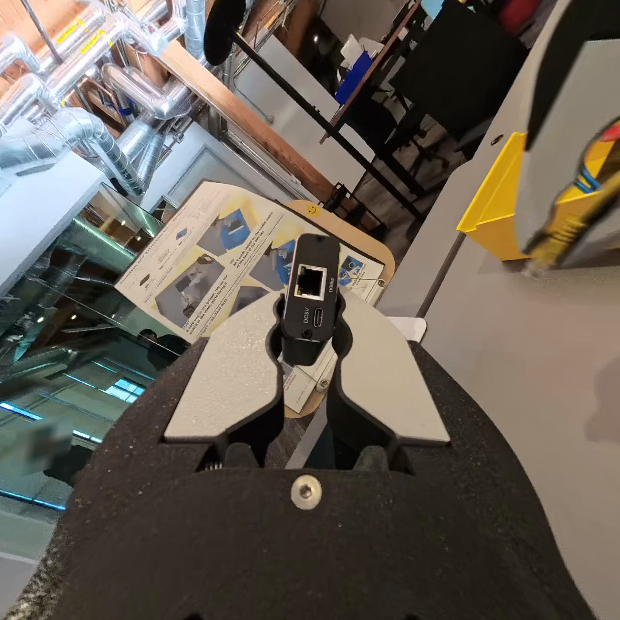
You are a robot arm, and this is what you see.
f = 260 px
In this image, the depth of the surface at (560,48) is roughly 11.4 centimetres.
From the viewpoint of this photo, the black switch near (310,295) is 11.8 centimetres away.
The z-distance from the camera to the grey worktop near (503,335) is 36.6 centimetres.
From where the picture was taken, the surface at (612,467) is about 22.2 centimetres away.
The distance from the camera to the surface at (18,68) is 201.3 centimetres.
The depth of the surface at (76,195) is 217.7 centimetres.
